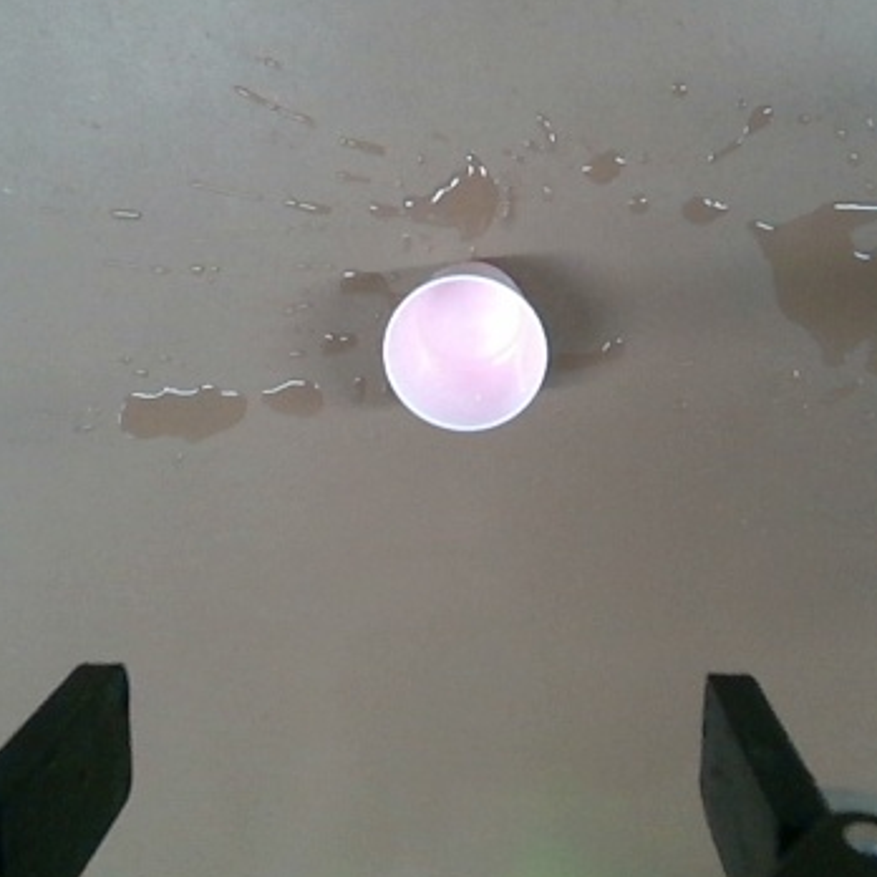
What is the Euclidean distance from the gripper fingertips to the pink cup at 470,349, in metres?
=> 0.341
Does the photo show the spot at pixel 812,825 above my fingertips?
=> no
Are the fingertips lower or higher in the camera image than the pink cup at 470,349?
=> lower
